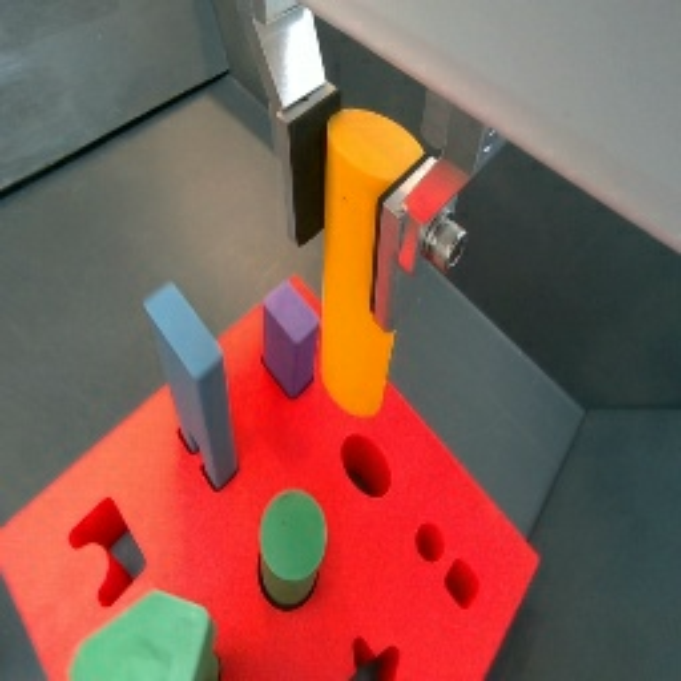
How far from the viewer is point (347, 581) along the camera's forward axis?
24.2cm

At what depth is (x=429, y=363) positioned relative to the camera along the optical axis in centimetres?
37.6

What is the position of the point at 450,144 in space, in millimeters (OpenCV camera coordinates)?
(31, -38, 107)

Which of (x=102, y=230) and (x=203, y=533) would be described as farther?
(x=102, y=230)

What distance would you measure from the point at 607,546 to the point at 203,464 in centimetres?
27.2

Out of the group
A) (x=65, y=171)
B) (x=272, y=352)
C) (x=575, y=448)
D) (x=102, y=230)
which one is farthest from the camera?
(x=65, y=171)

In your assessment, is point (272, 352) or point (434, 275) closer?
point (272, 352)

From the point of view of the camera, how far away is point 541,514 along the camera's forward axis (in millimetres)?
324

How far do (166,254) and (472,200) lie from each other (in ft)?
0.945

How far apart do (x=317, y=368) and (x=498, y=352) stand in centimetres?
19.0

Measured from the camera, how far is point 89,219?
0.396m

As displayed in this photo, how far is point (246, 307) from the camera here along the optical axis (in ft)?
1.233

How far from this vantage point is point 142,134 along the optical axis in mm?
455

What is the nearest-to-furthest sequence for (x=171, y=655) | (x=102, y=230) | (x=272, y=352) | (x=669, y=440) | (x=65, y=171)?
(x=171, y=655), (x=272, y=352), (x=669, y=440), (x=102, y=230), (x=65, y=171)

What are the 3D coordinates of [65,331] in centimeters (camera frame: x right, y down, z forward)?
(-22.3, -0.6, 34.3)

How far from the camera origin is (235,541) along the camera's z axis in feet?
0.798

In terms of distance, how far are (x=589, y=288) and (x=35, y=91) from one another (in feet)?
1.733

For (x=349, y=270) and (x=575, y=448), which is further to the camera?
(x=575, y=448)

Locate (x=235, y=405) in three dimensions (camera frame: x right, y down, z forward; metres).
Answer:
(-0.066, 0.033, 0.280)

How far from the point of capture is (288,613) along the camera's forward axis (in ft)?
0.760

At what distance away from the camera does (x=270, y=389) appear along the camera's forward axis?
0.947ft

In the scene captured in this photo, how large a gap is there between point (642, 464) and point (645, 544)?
56 mm

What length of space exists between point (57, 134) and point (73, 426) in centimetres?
24.3
